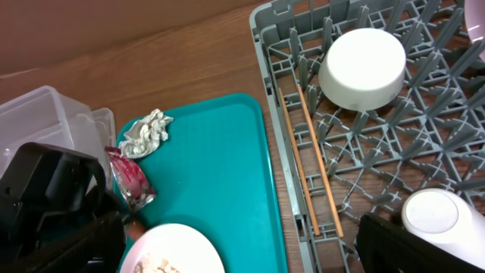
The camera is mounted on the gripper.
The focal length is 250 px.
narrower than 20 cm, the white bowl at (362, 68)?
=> yes
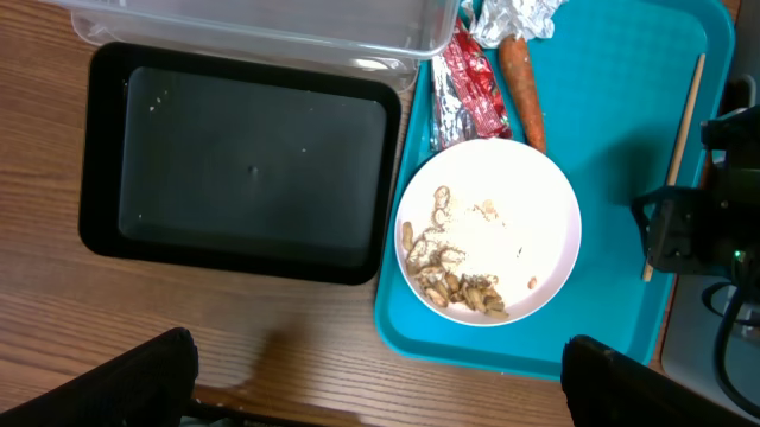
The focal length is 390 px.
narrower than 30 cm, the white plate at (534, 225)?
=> yes
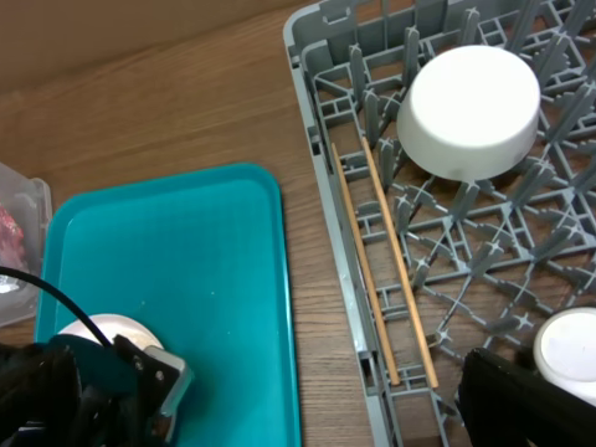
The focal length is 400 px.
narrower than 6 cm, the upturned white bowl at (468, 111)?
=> no
